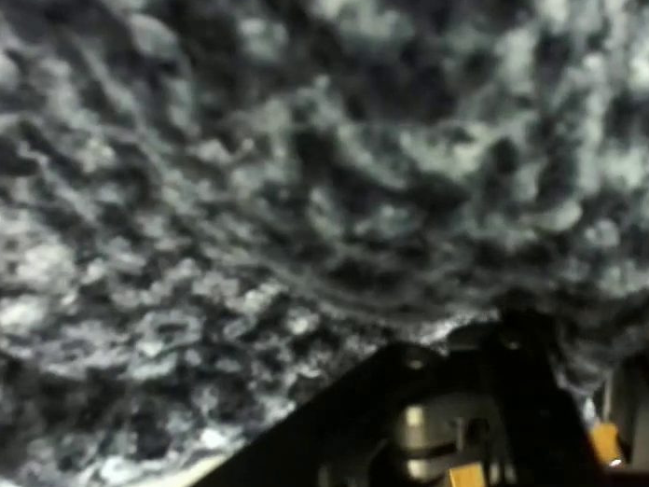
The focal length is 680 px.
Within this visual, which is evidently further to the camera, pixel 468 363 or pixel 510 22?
pixel 468 363

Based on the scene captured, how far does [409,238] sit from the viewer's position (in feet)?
0.277

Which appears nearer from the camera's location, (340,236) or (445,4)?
(445,4)

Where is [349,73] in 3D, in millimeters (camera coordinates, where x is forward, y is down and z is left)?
(71, -18, -3)

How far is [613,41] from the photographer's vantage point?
0.068 m

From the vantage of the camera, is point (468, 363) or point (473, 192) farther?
point (468, 363)

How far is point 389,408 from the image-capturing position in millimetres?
108

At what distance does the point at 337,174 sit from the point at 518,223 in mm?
23

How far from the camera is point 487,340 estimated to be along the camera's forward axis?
0.127 meters

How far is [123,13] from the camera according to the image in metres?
0.073

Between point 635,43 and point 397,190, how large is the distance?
0.031 metres

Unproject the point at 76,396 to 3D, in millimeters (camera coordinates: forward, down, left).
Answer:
(136, 28, 45)

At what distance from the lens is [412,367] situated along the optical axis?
117 millimetres

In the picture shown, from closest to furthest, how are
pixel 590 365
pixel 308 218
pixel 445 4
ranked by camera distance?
pixel 445 4 < pixel 308 218 < pixel 590 365

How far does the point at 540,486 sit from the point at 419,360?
0.128 feet

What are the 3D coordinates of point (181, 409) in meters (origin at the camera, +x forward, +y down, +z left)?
(0.141, 0.032, 0.028)

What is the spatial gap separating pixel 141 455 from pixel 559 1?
0.115 meters

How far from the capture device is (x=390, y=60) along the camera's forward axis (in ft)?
0.227

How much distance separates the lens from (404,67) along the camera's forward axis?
2.73 inches

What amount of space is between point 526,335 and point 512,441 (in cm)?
3.2

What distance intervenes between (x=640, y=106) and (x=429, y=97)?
0.025m

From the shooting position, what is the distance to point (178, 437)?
140 mm

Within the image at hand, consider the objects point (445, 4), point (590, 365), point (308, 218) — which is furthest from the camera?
point (590, 365)
